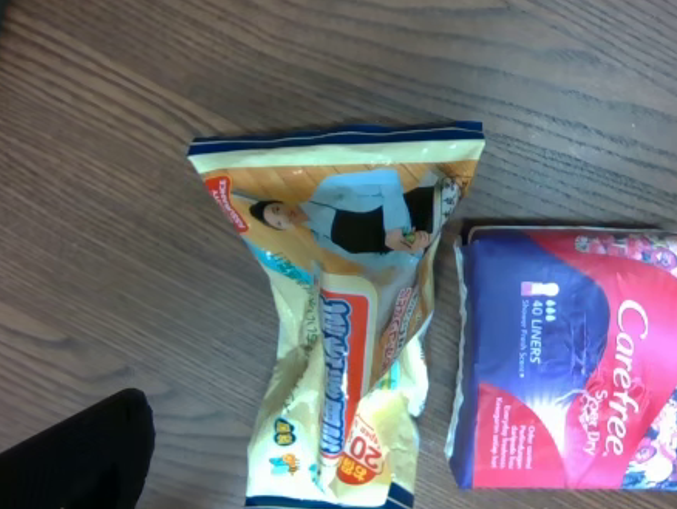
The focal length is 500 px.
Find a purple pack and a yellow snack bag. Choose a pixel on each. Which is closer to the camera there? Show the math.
Purple pack: at (591, 356), depth ≈ 23.1 cm
Yellow snack bag: at (345, 319), depth ≈ 21.0 cm
Depths: 21.0 < 23.1
Answer: yellow snack bag
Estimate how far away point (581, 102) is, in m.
0.267
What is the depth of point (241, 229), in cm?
23.2
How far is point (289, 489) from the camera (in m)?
0.276
